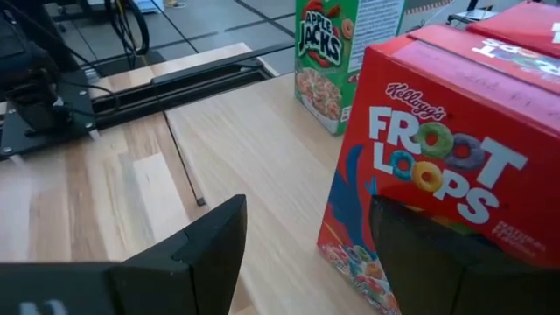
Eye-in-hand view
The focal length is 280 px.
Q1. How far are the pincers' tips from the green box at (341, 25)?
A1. Around 13.0 cm.

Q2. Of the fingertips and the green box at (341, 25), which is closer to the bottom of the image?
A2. The fingertips.

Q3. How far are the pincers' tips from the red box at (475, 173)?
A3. Around 5.6 cm.

